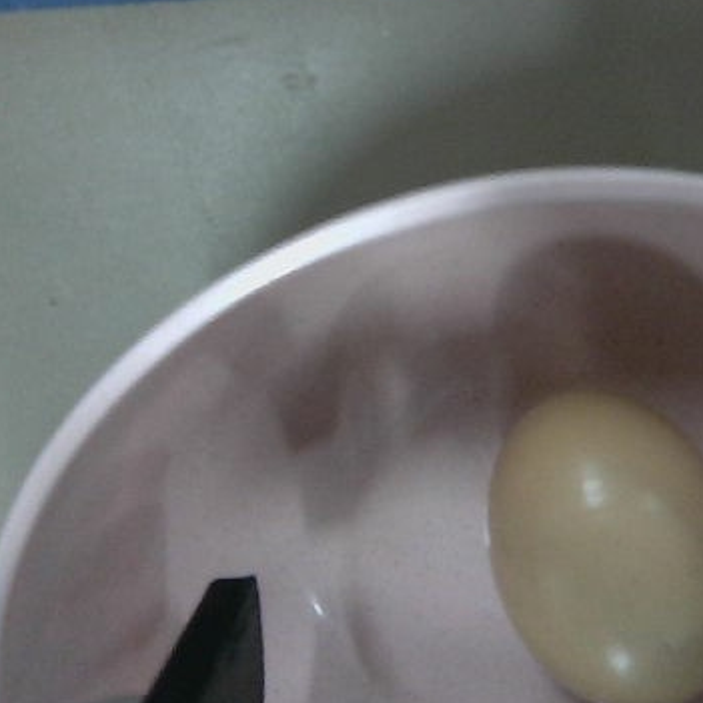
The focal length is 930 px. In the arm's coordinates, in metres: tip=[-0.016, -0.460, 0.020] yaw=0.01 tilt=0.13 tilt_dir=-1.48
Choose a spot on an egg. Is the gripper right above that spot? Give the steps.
Egg: pixel (615, 547)
Where the gripper would land: (536, 599)
Gap right in the picture ≈ 0.013 m
Gap up in the picture ≈ 0.014 m
Picture right, in the arm's axes = (cos(yaw), sin(yaw)) = (cos(0.01), sin(0.01)) = (1.000, 0.010)
Picture up, in the arm's axes = (-sin(yaw), cos(yaw)) = (-0.010, 1.000)
Move = gap right · picture right + gap up · picture up = 0.013 · (1.000, 0.010) + 0.014 · (-0.010, 1.000) = (0.013, 0.014) m
New position = tip + move = (-0.016, -0.460) + (0.013, 0.014) = (-0.003, -0.446) m
Length of the move = √(0.013² + 0.014²) = 0.019 m
Lined up (within 0.02 m)? 0.019 < 0.02, so yes
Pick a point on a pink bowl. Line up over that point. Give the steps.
Pink bowl: pixel (295, 433)
Where the gripper would land: (536, 599)
Gap right in the picture ≈ -0.042 m
Gap up in the picture ≈ 0.027 m
Picture right, in the arm's axes = (cos(yaw), sin(yaw)) = (cos(0.01), sin(0.01)) = (1.000, 0.010)
Picture up, in the arm's axes = (-sin(yaw), cos(yaw)) = (-0.010, 1.000)
Move = gap right · picture right + gap up · picture up = -0.042 · (1.000, 0.010) + 0.027 · (-0.010, 1.000) = (-0.042, 0.027) m
New position = tip + move = (-0.016, -0.460) + (-0.042, 0.027) = (-0.058, -0.433) m
Length of the move = √((-0.042)² + 0.027²) = 0.050 m
Lined up before moving (within 0.02 m)? 0.050 ≥ 0.02, so no
